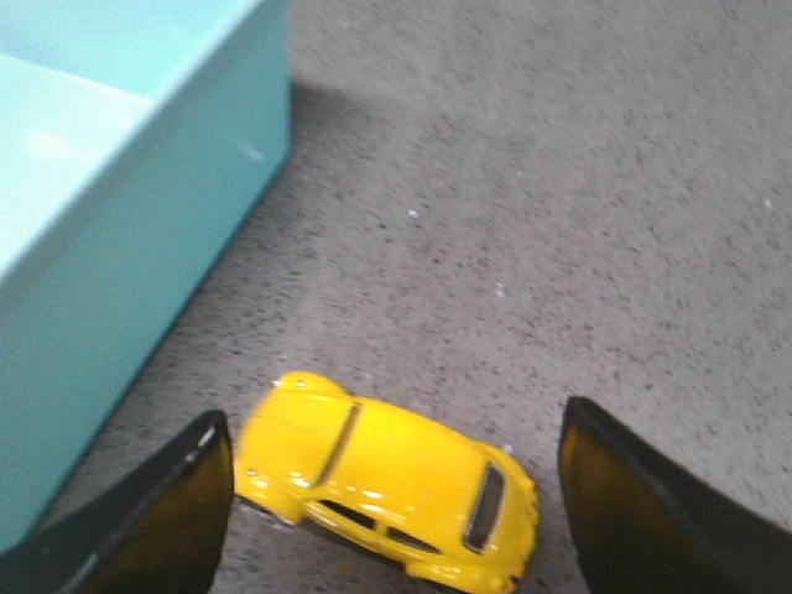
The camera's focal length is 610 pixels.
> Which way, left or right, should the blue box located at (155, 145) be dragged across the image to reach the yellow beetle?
right
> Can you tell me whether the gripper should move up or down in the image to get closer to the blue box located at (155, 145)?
up
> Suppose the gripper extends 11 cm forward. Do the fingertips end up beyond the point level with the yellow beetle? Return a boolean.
true
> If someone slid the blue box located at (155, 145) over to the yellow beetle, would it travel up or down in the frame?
down
